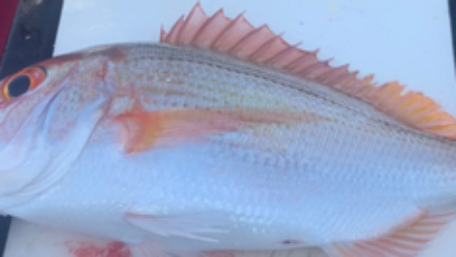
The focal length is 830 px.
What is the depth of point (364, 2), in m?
0.464
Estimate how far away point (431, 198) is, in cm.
39.3
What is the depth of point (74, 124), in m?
0.382
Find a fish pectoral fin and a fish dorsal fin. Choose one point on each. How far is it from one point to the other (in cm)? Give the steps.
Fish pectoral fin: at (192, 124), depth ≈ 38.0 cm
Fish dorsal fin: at (308, 68), depth ≈ 41.1 cm
Difference across the image ≈ 6.3 cm
Depth difference = 41.1 - 38.0 = 3.1 cm
Straight-line distance = √(difference across the image² + depth difference²) = √(6.3² + 3.1²) = 7.0 cm
